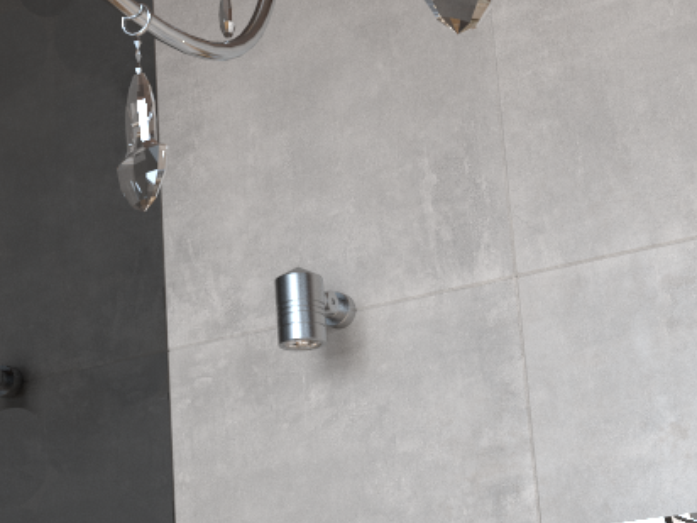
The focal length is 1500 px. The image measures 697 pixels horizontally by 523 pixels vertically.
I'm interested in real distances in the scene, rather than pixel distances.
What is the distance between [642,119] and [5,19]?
1.33m

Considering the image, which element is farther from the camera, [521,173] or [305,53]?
[305,53]

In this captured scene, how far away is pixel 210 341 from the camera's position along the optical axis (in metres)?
3.43

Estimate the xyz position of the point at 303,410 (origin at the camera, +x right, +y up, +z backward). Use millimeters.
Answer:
(-97, -324, -3268)

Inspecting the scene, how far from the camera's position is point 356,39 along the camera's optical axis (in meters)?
3.44

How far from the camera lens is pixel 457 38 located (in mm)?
3313

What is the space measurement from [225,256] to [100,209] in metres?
0.30

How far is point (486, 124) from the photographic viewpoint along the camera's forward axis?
3.23m

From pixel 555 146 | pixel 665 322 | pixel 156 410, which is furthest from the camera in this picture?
pixel 156 410

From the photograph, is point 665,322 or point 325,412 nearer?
point 665,322

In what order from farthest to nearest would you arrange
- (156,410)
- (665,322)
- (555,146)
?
(156,410), (555,146), (665,322)

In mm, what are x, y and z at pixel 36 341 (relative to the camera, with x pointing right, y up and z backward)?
(-624, -163, -3078)

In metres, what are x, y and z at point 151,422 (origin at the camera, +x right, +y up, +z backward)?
(-0.44, -0.36, -3.36)

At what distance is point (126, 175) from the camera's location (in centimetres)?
133

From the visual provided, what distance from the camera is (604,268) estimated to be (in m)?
3.01

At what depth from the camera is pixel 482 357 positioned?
309cm

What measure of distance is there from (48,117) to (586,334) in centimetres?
123

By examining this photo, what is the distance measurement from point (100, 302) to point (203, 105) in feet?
1.90

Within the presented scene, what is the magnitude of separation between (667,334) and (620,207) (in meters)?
0.29

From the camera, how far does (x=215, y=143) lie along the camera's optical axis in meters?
3.56

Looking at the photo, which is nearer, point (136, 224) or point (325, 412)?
point (325, 412)

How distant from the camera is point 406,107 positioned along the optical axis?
10.9 feet

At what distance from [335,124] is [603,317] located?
0.80 meters
